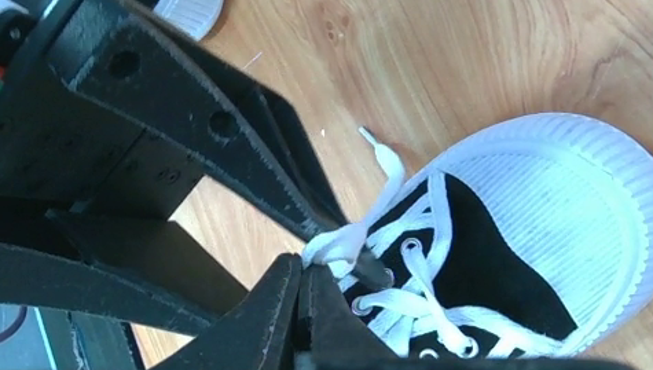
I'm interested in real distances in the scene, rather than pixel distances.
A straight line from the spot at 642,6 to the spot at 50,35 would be 19.9 cm long.
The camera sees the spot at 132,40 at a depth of 13.1 cm.
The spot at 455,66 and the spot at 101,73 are 17.5 cm apart.
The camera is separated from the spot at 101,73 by 13.2 cm.
